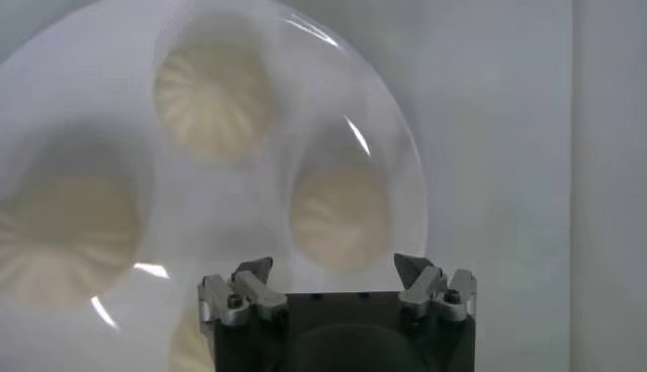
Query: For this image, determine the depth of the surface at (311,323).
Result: I'd say 0.145 meters.
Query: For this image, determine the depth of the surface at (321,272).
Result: I'd say 0.277 meters.
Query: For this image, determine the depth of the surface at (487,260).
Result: I'd say 0.326 meters.
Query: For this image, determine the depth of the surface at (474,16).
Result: I'd say 0.316 meters.
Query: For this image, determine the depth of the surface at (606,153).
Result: I'd say 0.329 meters.
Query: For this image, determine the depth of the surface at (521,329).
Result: I'd say 0.339 meters.
